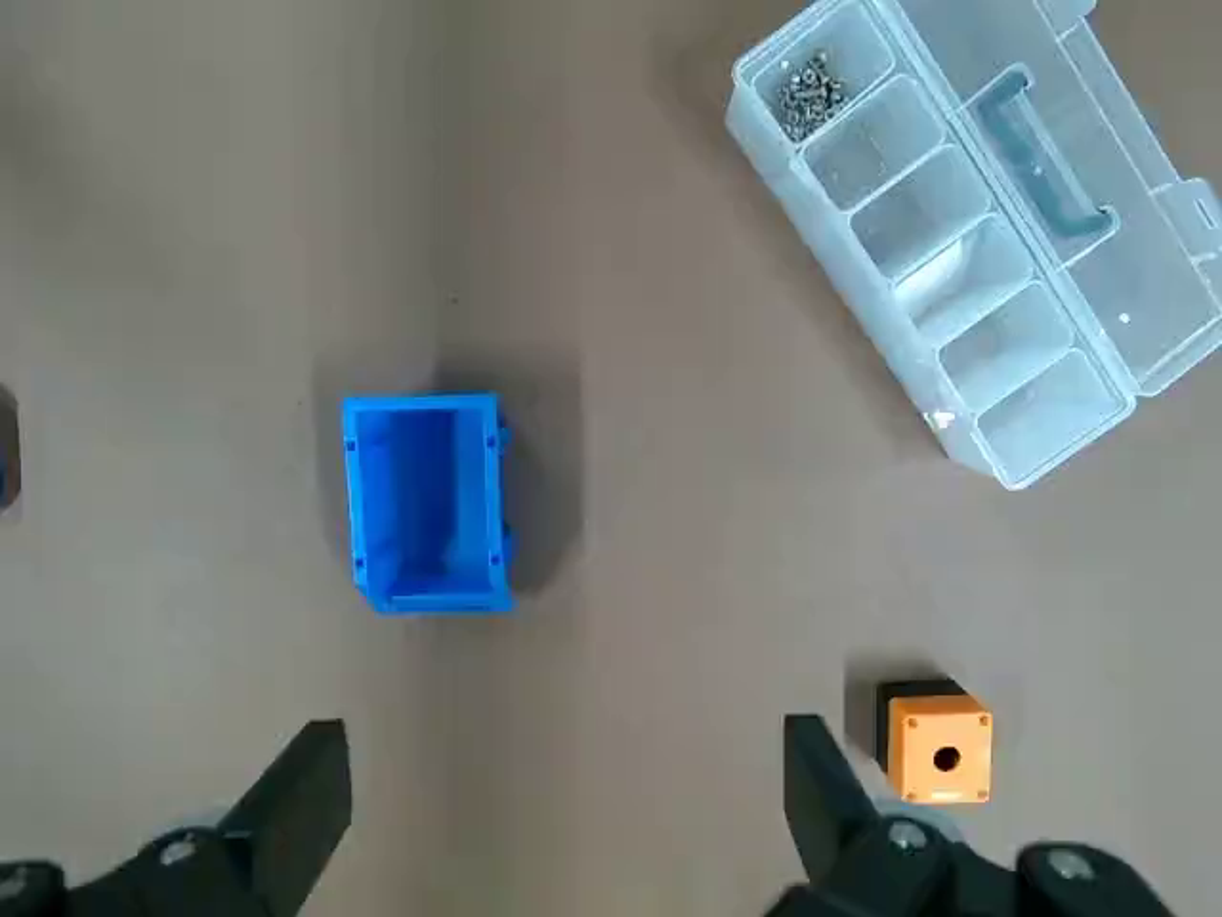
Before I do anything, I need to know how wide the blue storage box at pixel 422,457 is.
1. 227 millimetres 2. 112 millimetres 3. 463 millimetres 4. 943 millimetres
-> 2
